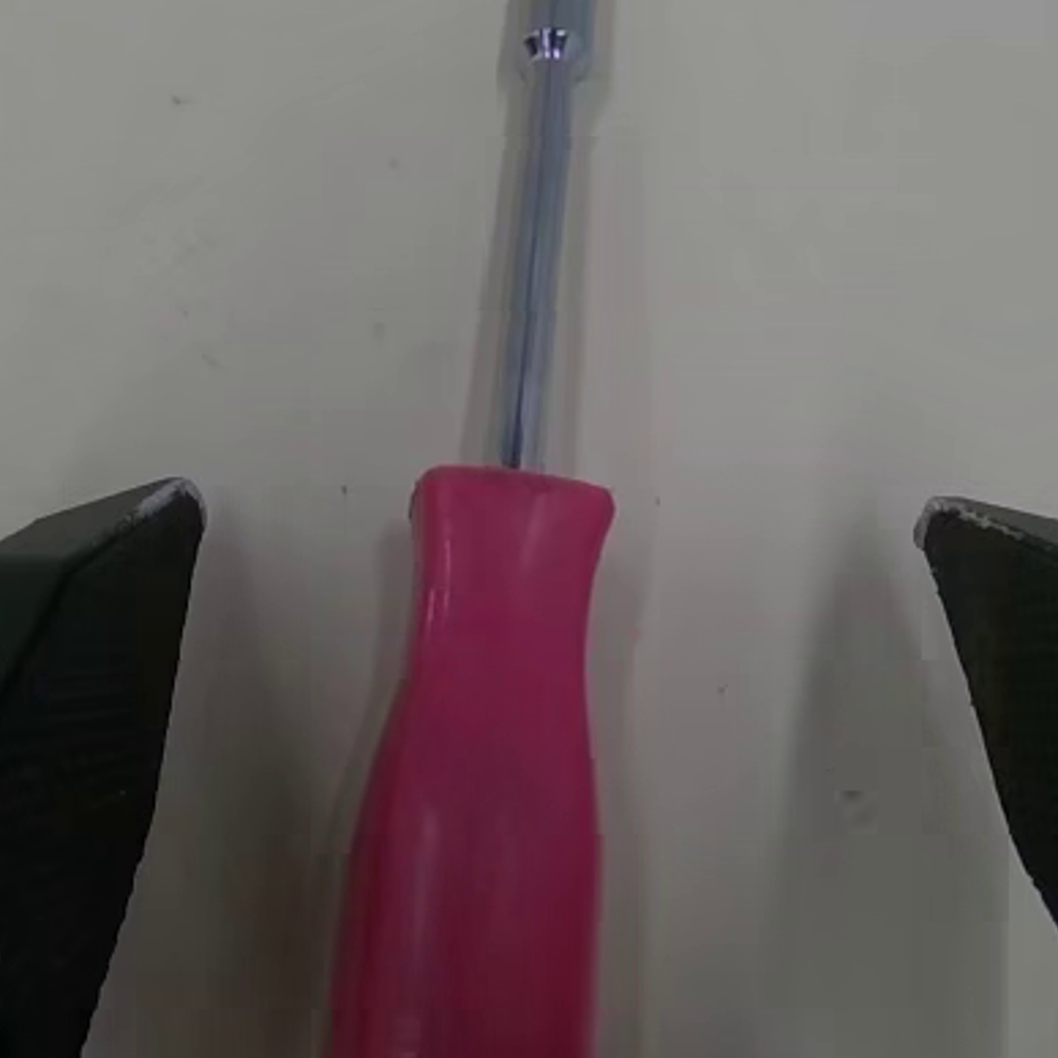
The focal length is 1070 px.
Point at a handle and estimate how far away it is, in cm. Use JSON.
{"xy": [464, 974], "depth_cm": 7.8}
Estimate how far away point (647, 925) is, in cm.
9.4
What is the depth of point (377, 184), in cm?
12.0
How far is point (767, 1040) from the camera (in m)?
0.091
